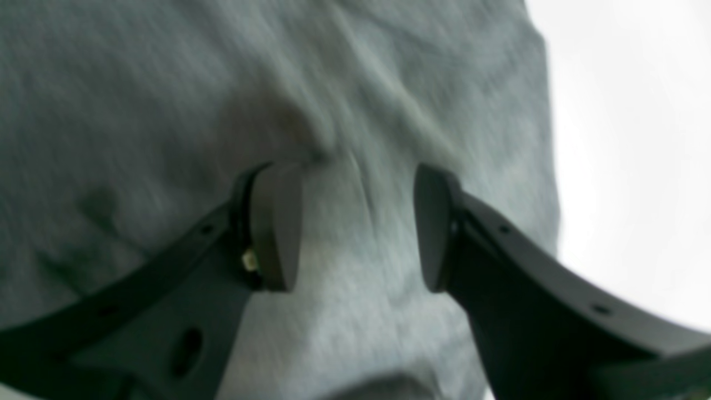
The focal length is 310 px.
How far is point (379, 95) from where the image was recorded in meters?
0.15

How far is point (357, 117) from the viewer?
146 millimetres

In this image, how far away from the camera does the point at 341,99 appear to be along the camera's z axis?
14.4 centimetres
